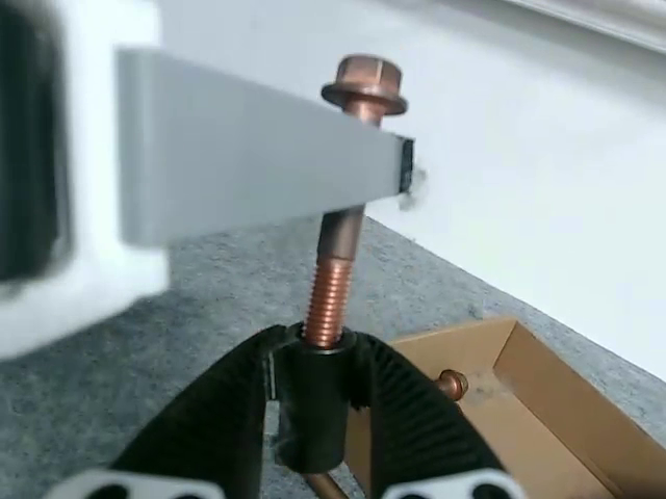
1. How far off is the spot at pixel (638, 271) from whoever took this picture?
About 0.436 meters.
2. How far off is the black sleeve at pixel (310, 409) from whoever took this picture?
About 0.114 meters.
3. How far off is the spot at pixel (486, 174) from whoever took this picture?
About 0.478 meters.
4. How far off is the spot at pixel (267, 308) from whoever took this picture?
About 0.355 meters.
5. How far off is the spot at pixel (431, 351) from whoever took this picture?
About 0.308 meters.
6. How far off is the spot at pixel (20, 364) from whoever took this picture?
About 0.245 meters.
